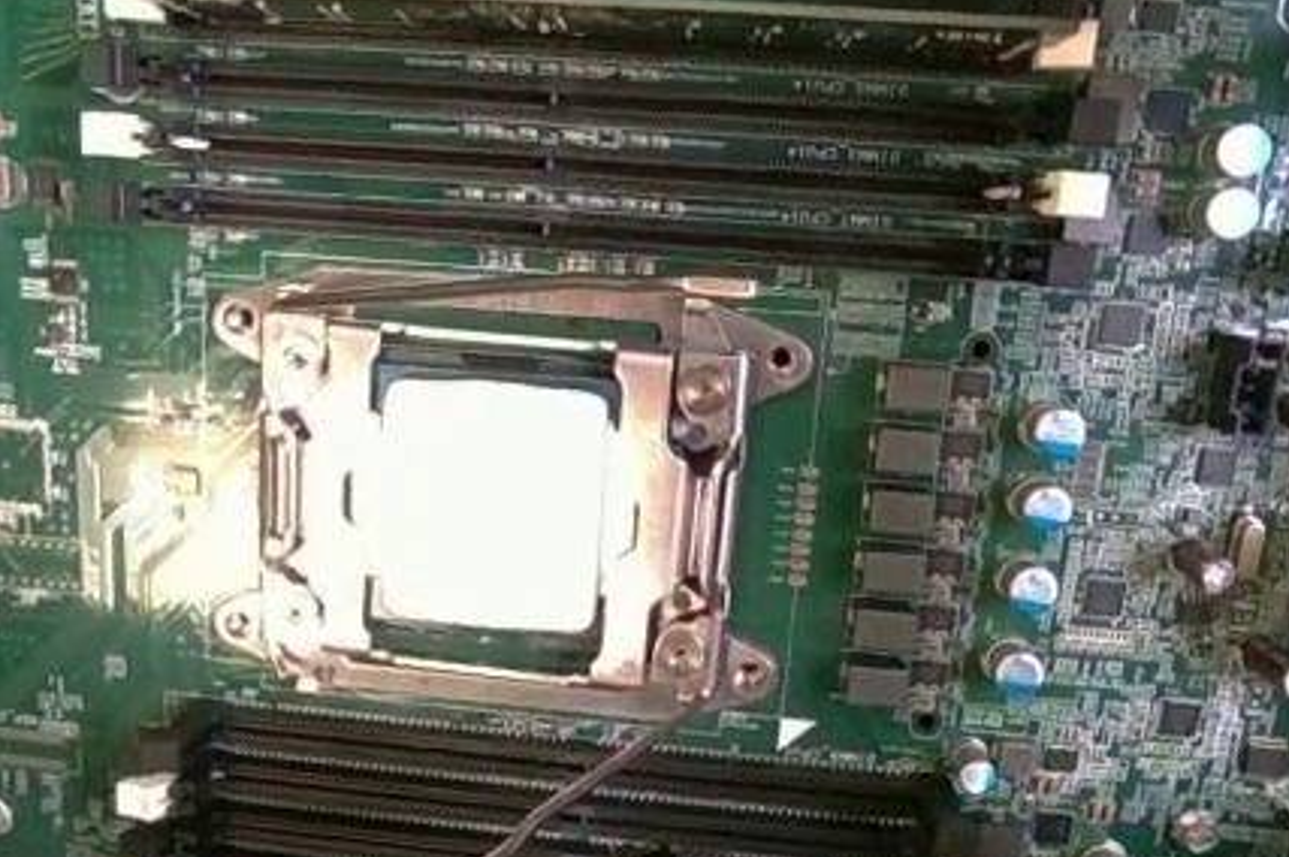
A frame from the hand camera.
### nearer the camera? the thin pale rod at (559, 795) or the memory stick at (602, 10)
the memory stick

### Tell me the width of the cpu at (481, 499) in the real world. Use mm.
40 mm

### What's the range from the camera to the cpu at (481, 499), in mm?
201 mm

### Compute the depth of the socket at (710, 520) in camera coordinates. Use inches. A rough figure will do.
8 in

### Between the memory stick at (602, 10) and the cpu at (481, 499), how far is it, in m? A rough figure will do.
0.08 m

